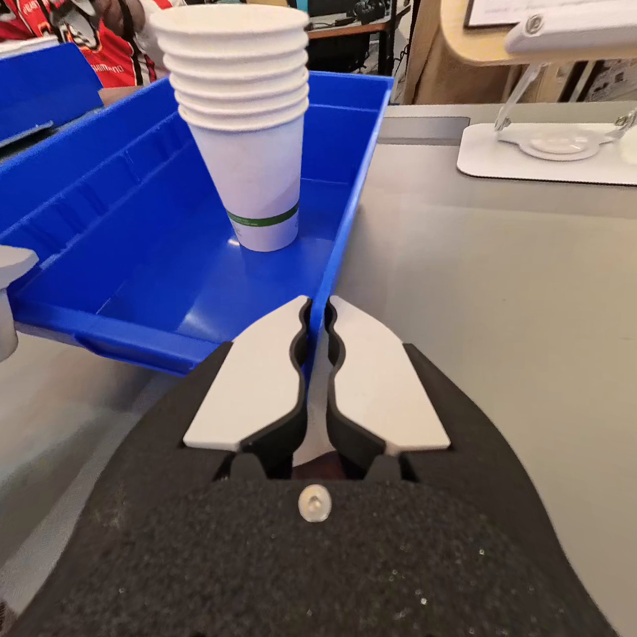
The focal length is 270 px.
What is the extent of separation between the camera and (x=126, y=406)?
7.80 inches

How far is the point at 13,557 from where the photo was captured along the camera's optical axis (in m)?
0.149

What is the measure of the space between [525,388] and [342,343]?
15.4cm

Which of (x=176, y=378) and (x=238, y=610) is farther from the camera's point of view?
(x=176, y=378)

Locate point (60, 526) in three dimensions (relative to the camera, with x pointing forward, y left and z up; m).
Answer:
(0.156, 0.150, -0.121)

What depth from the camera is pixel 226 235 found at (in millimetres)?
273

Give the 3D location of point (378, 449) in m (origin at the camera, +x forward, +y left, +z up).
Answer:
(0.065, -0.015, -0.032)

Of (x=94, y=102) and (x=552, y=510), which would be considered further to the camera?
(x=94, y=102)

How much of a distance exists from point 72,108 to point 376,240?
0.723 meters

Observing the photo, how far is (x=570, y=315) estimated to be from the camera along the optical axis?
20.3 cm

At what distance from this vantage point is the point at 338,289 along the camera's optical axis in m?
0.247

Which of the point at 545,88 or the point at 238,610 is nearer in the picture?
the point at 238,610

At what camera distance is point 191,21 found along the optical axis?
139 mm

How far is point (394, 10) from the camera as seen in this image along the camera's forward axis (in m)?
1.398

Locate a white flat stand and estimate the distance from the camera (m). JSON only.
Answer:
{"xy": [551, 151], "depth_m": 0.332}

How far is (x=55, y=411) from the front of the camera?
202mm

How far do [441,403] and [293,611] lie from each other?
0.055 meters

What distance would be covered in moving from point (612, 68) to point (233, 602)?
8.472 ft
